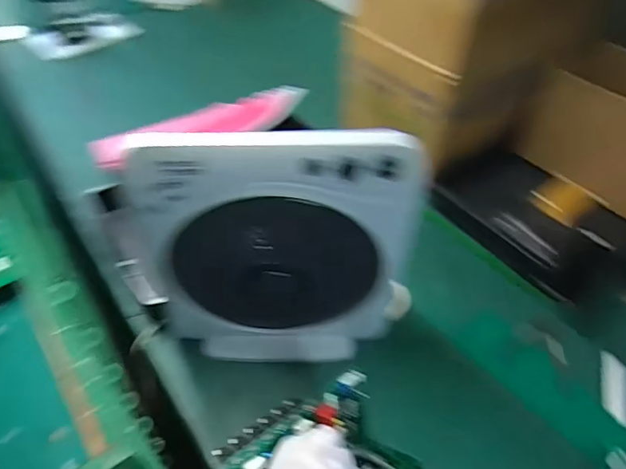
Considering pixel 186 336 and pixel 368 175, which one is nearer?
pixel 368 175

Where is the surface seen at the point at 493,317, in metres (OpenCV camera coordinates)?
(0.331, 0.153, 0.883)

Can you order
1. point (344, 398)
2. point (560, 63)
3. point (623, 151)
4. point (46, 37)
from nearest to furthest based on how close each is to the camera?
point (344, 398), point (560, 63), point (623, 151), point (46, 37)

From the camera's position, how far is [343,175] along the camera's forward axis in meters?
0.558

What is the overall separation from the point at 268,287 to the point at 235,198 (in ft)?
0.503

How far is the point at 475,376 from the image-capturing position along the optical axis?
83.5cm

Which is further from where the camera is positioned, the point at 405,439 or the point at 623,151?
the point at 623,151

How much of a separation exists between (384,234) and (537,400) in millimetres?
418

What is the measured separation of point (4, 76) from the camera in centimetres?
137.4

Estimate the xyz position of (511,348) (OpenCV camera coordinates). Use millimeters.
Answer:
(347, 201, 846)

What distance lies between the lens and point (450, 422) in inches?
32.00

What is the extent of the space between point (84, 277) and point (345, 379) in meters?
0.667

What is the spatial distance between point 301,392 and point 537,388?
1.294 ft

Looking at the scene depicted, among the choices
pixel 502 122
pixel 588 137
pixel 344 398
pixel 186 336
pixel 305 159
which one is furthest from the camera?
pixel 588 137

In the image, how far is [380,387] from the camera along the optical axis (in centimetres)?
87.1

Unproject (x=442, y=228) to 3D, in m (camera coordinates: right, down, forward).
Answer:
(0.265, -0.012, 0.981)

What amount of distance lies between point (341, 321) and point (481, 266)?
0.329 meters

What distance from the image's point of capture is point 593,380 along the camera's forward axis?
31.95 inches

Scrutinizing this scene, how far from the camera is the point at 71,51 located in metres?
1.497

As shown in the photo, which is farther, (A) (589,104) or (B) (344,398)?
(A) (589,104)

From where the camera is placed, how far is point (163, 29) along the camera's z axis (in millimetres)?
1649

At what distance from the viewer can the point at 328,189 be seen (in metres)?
0.573

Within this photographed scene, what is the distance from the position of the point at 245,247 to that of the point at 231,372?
25.6 cm
